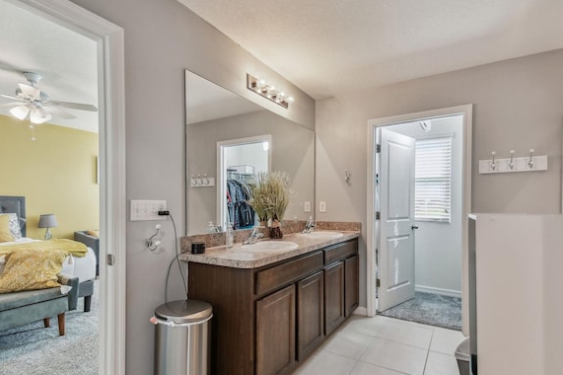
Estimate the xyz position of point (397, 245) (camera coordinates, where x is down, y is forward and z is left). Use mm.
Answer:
(687, 3443, -1389)

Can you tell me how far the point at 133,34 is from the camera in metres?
1.65

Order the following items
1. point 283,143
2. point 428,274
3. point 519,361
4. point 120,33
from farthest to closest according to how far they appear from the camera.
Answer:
point 428,274 → point 283,143 → point 120,33 → point 519,361

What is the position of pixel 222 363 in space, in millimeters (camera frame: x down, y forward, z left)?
(1035, 1712, 345)

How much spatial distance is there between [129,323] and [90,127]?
468 centimetres

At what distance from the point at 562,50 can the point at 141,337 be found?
3706 millimetres

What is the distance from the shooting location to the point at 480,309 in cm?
71

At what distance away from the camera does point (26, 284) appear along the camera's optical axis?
8.83 ft

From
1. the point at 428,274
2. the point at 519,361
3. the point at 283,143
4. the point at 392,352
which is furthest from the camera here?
the point at 428,274

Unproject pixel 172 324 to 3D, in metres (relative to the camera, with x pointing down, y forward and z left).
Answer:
(0.70, 1.50, 0.56)

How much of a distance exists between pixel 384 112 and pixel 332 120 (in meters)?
0.59

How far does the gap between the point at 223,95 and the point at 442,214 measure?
322 cm

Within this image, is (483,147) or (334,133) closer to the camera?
(483,147)

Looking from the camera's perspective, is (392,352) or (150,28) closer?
(150,28)

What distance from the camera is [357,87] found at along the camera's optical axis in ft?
10.6

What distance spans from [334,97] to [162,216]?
250 centimetres

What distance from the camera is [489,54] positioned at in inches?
98.5

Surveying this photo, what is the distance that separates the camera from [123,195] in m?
1.56

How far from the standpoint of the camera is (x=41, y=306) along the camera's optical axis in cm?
268

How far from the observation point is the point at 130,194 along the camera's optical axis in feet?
5.29

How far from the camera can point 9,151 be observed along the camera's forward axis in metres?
4.48

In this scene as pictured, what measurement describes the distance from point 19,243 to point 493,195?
549 cm

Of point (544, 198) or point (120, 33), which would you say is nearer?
point (120, 33)
